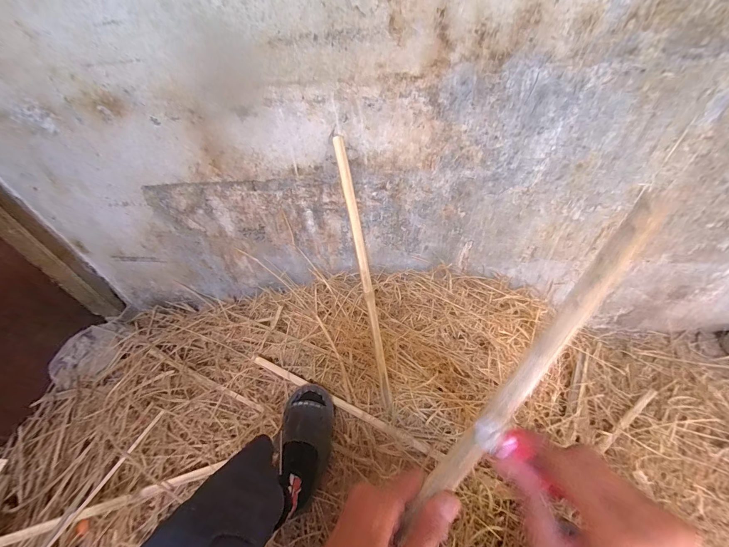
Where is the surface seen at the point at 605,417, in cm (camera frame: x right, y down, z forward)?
(60.6, 36.4, 80.2)

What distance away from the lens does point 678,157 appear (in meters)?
0.623

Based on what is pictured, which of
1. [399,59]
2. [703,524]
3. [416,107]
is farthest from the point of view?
[703,524]

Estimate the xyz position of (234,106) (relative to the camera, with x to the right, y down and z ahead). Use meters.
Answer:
(-0.260, -0.334, 0.636)

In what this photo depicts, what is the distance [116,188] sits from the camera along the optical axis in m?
0.797

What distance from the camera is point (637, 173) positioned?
0.655 metres

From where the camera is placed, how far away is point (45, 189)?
2.715 ft

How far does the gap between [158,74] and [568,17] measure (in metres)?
0.716

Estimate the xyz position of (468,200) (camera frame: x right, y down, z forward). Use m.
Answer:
(0.243, -0.171, 0.746)

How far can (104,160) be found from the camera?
0.752 metres

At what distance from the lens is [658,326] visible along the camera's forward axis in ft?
3.243

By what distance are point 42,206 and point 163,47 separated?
62.0 centimetres

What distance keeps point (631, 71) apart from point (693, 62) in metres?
0.087

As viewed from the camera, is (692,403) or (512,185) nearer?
(512,185)

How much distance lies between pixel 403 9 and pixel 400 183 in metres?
0.312

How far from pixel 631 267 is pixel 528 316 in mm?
301

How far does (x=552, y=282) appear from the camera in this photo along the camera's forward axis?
0.894 m

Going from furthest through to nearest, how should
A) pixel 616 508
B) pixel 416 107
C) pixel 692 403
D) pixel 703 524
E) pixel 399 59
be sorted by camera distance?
pixel 692 403
pixel 703 524
pixel 416 107
pixel 399 59
pixel 616 508

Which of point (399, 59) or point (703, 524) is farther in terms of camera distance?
point (703, 524)

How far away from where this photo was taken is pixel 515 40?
0.515 metres

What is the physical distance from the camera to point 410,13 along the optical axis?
0.503 m

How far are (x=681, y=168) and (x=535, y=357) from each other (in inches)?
26.86

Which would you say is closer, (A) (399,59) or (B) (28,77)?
(A) (399,59)
